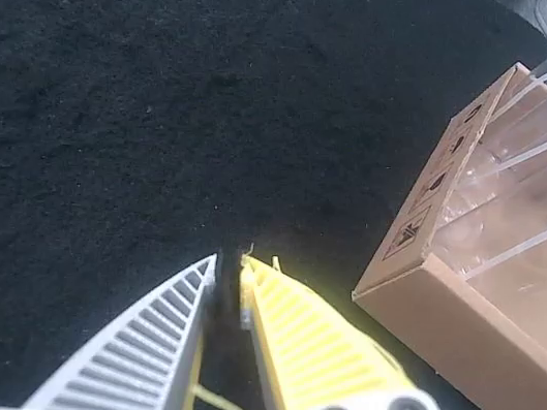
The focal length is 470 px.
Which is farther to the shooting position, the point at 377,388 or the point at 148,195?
the point at 148,195

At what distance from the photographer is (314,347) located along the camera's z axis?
0.103 meters

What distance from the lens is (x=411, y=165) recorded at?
256 millimetres

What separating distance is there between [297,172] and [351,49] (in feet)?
0.331

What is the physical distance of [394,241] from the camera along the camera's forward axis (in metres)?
0.208

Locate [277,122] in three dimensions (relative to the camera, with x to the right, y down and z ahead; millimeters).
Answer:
(2, -42, 235)

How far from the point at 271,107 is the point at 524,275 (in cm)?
16.5

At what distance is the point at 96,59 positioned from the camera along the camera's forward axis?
0.695 ft

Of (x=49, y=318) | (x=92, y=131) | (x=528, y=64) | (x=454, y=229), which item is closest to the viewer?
(x=49, y=318)

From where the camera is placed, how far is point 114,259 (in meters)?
0.177

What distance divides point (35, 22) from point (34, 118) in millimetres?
52

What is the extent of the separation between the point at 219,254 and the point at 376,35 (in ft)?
0.606

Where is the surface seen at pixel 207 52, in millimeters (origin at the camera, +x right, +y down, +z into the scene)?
(-34, -78, 238)

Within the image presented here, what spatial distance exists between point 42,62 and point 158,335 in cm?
15.1

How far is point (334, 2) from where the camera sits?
293mm

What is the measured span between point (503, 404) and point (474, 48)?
0.780 feet

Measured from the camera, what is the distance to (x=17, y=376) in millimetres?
151

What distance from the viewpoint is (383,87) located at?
27.6cm

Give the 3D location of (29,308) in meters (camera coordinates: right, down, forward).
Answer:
(-0.082, 0.035, 0.160)

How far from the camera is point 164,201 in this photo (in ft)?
0.639

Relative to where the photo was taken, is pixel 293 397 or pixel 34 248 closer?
pixel 293 397

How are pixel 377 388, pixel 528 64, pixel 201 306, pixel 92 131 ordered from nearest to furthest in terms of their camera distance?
pixel 377 388 → pixel 201 306 → pixel 92 131 → pixel 528 64

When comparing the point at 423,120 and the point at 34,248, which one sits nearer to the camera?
the point at 34,248
